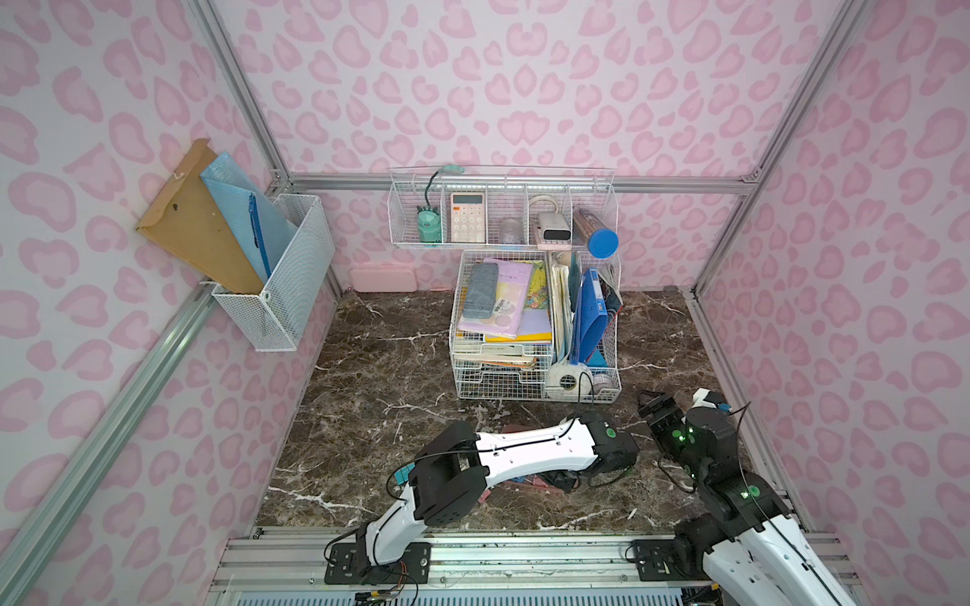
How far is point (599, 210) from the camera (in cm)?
101.7
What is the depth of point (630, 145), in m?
0.922
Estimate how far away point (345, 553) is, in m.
0.752
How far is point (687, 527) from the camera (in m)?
0.673
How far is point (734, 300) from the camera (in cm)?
110.5
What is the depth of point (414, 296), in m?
1.229
